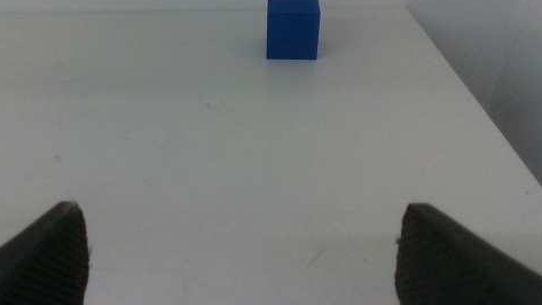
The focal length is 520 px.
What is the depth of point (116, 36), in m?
0.585
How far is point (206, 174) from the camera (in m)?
0.367
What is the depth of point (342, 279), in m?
0.285
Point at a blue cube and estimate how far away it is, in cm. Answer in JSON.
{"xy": [293, 10], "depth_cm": 48.9}
